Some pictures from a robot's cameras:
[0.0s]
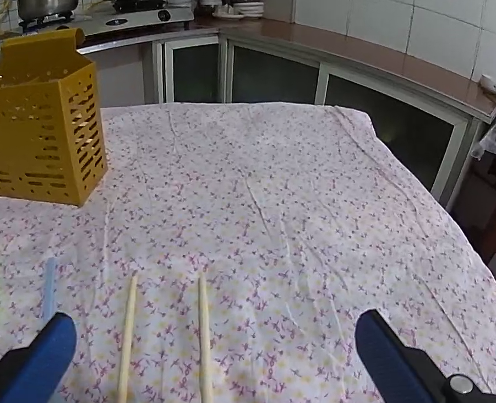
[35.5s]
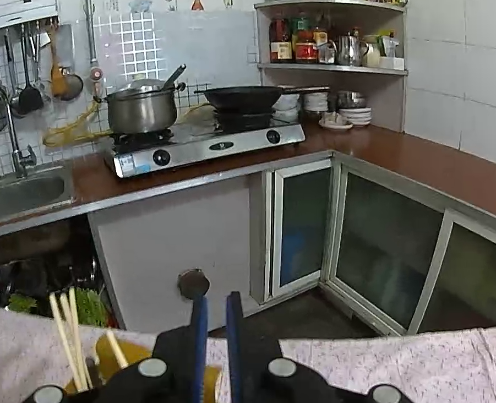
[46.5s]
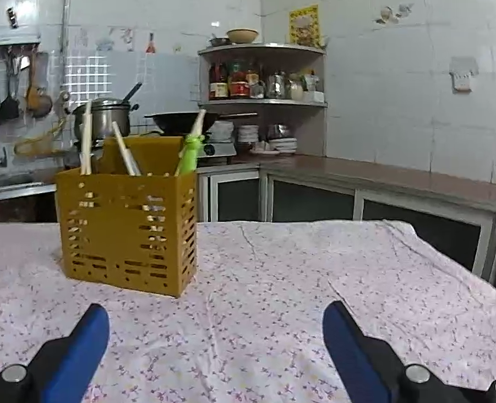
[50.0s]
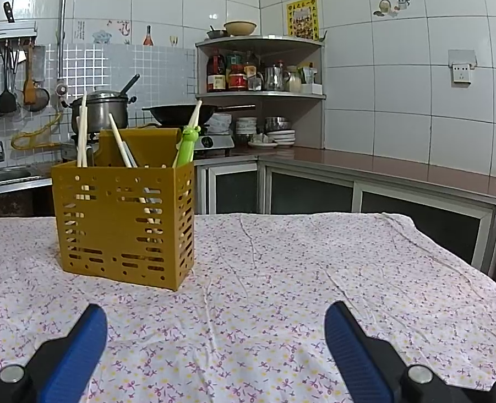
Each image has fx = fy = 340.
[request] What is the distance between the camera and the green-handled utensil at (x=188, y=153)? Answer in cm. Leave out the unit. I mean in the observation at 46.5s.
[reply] 39.4
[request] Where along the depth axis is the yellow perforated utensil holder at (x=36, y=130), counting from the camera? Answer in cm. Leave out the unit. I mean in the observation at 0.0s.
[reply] 26.5
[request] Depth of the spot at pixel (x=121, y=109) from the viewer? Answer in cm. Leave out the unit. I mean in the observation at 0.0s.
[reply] 50.4
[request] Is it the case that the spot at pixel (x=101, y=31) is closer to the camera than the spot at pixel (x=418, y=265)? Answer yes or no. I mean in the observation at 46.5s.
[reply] No
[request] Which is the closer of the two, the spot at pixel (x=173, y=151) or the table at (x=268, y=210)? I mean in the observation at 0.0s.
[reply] table at (x=268, y=210)
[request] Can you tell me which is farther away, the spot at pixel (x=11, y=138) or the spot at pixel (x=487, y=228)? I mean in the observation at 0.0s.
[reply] spot at pixel (x=487, y=228)
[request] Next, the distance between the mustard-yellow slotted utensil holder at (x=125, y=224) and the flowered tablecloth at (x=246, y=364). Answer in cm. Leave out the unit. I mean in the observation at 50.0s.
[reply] 19.6
